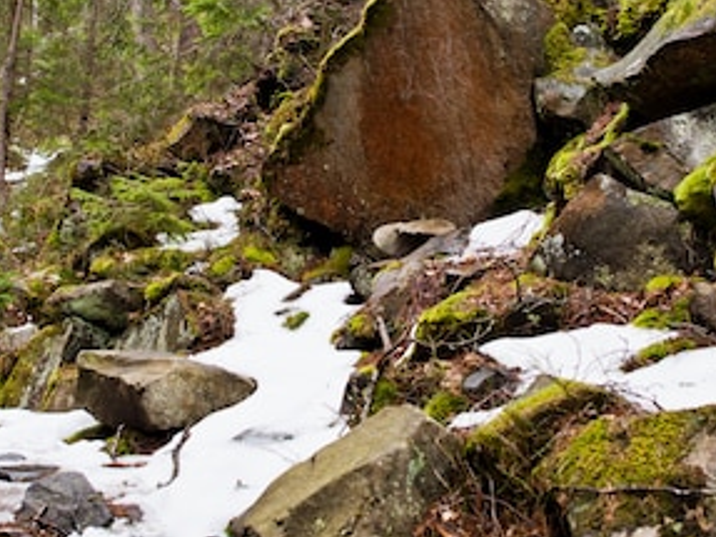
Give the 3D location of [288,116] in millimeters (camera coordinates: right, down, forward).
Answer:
(-728, -1594, 8638)

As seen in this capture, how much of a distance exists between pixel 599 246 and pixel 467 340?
1103 mm

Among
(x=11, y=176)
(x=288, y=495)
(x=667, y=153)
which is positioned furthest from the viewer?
(x=11, y=176)

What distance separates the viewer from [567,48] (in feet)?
24.3

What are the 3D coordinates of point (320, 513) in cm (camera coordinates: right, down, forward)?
(-16, 102, 364)

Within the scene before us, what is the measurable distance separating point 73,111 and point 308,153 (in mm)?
6523

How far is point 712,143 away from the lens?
5.56 m

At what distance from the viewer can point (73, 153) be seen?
37.6 feet

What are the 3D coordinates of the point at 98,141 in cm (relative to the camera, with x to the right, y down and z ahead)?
(-337, -167, 1079)

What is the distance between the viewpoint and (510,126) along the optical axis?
23.5 ft

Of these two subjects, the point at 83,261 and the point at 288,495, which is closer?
the point at 288,495

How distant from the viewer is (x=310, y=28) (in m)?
10.00

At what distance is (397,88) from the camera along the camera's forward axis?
725cm

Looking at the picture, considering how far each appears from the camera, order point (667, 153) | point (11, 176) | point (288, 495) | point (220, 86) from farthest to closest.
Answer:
point (11, 176), point (220, 86), point (667, 153), point (288, 495)

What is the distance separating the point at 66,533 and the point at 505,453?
7.75 ft

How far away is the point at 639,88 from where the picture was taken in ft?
19.3

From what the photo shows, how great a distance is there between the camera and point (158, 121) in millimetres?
11039

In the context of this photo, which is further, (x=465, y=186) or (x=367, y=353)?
(x=465, y=186)

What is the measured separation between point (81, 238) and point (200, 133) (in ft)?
6.32

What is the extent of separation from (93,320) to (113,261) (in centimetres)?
99

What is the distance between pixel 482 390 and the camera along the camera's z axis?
443 centimetres

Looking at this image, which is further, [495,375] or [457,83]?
[457,83]

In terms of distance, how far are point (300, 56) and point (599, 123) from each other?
4.46 m
